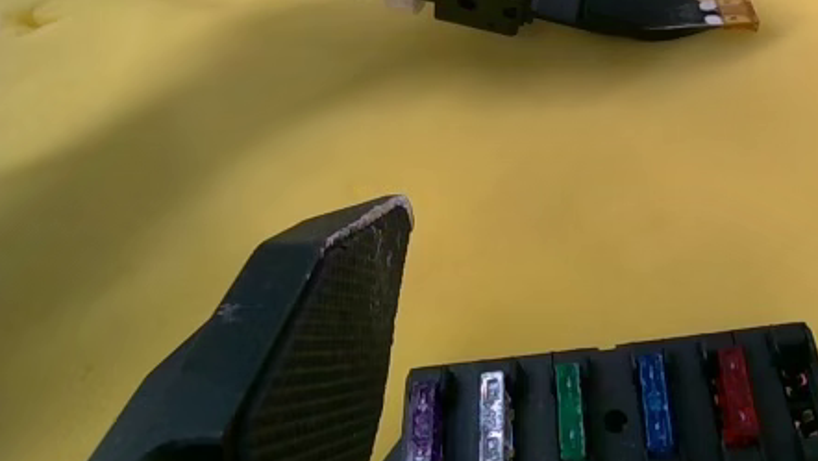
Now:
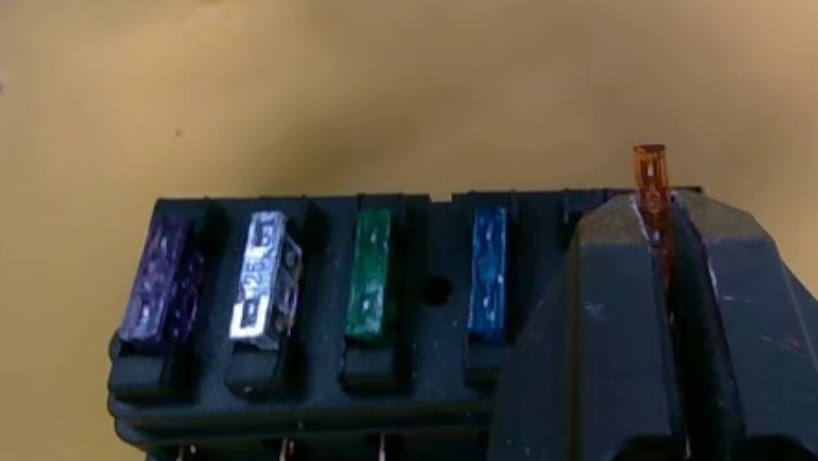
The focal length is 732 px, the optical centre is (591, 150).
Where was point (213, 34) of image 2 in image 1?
[428, 259]
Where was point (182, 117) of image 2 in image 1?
[418, 331]
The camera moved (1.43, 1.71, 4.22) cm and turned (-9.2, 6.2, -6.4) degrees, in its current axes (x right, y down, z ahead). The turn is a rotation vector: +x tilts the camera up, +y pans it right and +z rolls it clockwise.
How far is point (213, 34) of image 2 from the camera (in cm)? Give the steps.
In image 1: (428, 259)
Lens distortion: small
Without the rotation = (428, 259) rotated by (9.2, -6.2, 6.4) degrees = (339, 119)
Shift in x = 339 - 213 = 126 px
Pixels from centre = 339 - 591 = -252 px
Depth = (focal length * move right - pixels from centre * move ahead) / shift = (732 * 1.43 - (-252) * 4.22) / 126 = (1046.76 - (-1063.44)) / 126 = 2110.2 / 126 = 16.7 cm
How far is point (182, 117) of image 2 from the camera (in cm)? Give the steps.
In image 1: (418, 331)
Lens distortion: small
Without the rotation = (418, 331) rotated by (9.2, -6.2, 6.4) degrees = (324, 189)
Shift in x = 324 - 182 = 142 px
Pixels from centre = 324 - 591 = -267 px
Depth = (focal length * move right - pixels from centre * move ahead) / shift = (732 * 1.43 - (-267) * 4.22) / 142 = (1046.76 - (-1126.74)) / 142 = 2173.5 / 142 = 15.3 cm
